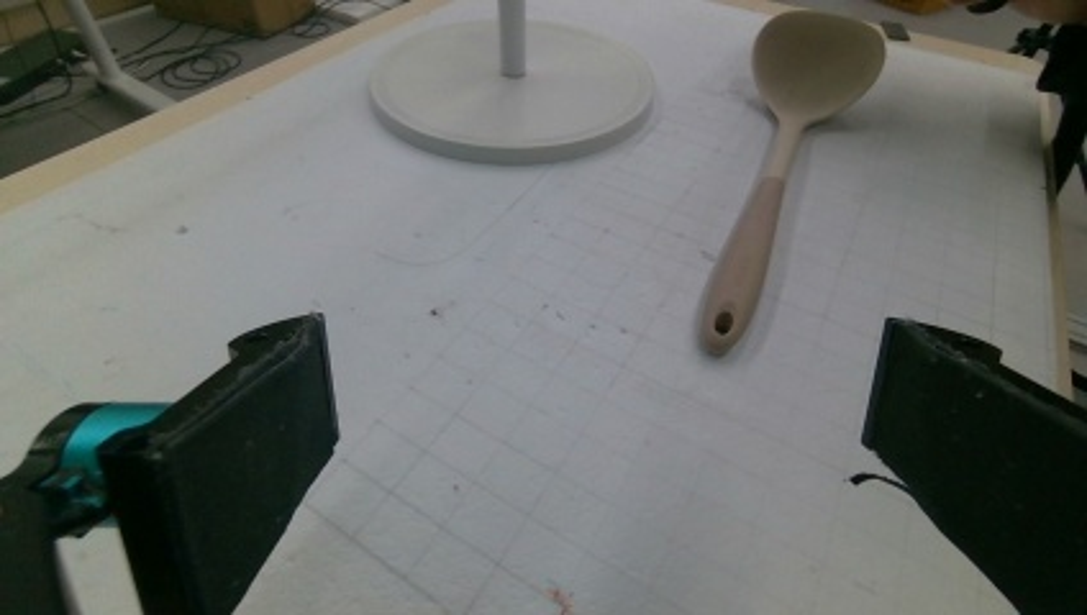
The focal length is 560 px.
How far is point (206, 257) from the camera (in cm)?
28.3
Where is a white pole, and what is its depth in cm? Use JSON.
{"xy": [508, 24], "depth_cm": 38.5}
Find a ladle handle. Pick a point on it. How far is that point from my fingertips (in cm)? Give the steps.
Where the fingertips would meet: at (594, 339), depth ≈ 11.2 cm
Ladle handle: at (734, 288), depth ≈ 26.2 cm
Forward = object depth - fingertip depth = 26.2 - 11.2 = 15.0 cm
Right of the fingertips ≈ 8.1 cm
Down from the fingertips ≈ -1.5 cm
Distance = √(forward² + right² + down²) = √(15.0² + 8.1² + (-1.5)²) = 17.1 cm
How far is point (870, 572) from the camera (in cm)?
18.4
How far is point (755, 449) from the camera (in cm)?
21.6
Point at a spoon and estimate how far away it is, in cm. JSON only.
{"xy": [816, 57], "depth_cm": 39.6}
